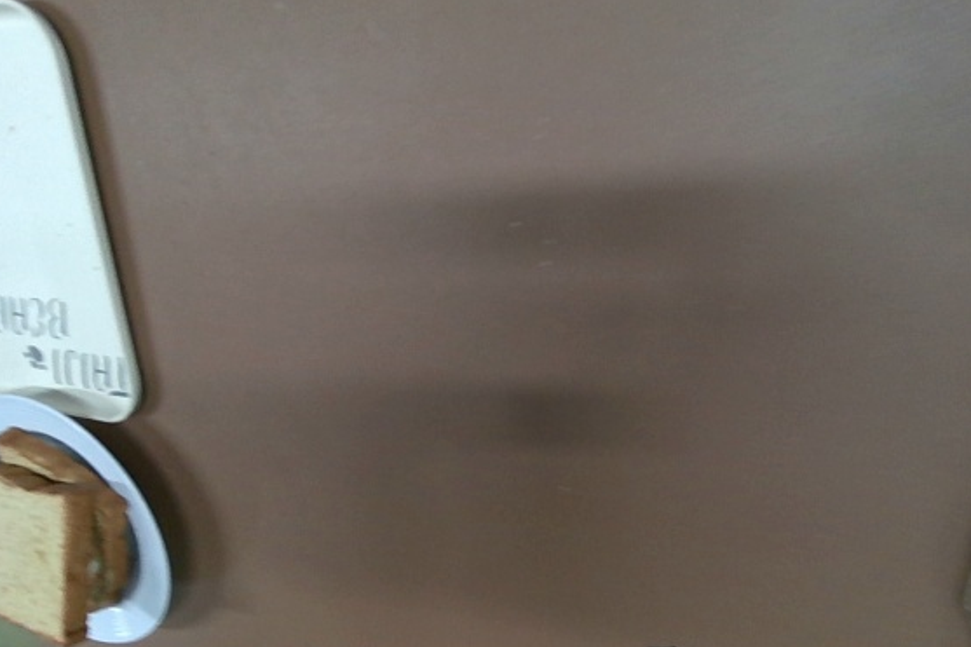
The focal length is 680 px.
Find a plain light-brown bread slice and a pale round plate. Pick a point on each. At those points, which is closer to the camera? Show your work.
Plain light-brown bread slice: at (20, 541), depth ≈ 47.6 cm
Pale round plate: at (128, 621), depth ≈ 53.7 cm
Depths: 47.6 < 53.7
Closer to the camera: plain light-brown bread slice
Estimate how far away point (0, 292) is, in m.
0.491
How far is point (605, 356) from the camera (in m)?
0.346
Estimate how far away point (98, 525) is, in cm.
47.6
